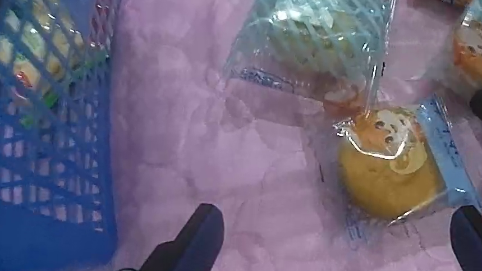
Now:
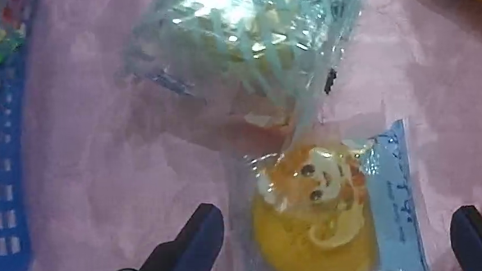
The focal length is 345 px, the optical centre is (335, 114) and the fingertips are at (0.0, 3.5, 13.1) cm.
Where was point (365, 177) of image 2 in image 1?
[420, 125]
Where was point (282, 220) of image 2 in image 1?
[367, 161]
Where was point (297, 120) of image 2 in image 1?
[364, 95]
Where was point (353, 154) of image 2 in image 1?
[409, 112]
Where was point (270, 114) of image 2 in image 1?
[345, 91]
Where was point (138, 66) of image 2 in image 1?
[233, 67]
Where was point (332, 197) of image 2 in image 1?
[401, 140]
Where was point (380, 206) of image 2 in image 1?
[435, 143]
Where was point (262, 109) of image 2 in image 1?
[339, 88]
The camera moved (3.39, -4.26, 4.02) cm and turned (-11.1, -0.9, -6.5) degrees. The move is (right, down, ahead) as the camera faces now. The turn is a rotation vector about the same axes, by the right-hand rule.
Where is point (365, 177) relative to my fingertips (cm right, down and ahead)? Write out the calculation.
Match in image 1: (420, 125)
Lens distortion: small
Corrected for the turn = (420, 125) rotated by (11.1, 0.9, 6.5) degrees = (429, 68)
Disparity in y = 68 - 177 = -109 px
Pixels from centre = 68 - 114 = -46 px
Depth = (focal length * move down - pixels from centre * move ahead) / disparity = (345 * (-4.26) - (-46) * 4.02) / (-109) = (-1469.7 - (-184.92)) / (-109) = -1284.78 / (-109) = 11.8 cm
Right of the camera = (x - centre x) * depth / focal length = (365 - 335) * 11.8 / 345 = 1.0 cm
Down from the camera = (y - centre y) * depth / focal length = (177 - 114) * 11.8 / 345 = 2.2 cm
Offset = (right, down, depth) - fingertips = (1.0, 2.2, 11.8) - (0.0, 3.5, 13.1) = (1.0, -1.3, -1.3) cm
Is that point where the fingertips would close? maybe
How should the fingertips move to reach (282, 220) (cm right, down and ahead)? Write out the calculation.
Match in image 1: (367, 161)
Lens distortion: small
Corrected for the turn = (367, 161) rotated by (11.1, 0.9, 6.5) degrees = (370, 98)
Disparity in y = 98 - 220 = -122 px
Pixels from centre = 98 - 114 = -16 px
Depth = (focal length * move down - pixels from centre * move ahead) / disparity = (345 * (-4.26) - (-16) * 4.02) / (-122) = (-1469.7 - (-64.32)) / (-122) = -1405.38 / (-122) = 11.5 cm
Right of the camera: about -1.9 cm
Down from the camera: about 3.7 cm
Offset = (right, down, depth) - fingertips = (-1.9, 3.7, 11.5) - (0.0, 3.5, 13.1) = (-1.9, 0.2, -1.6) cm
Is that point where the fingertips would close? yes
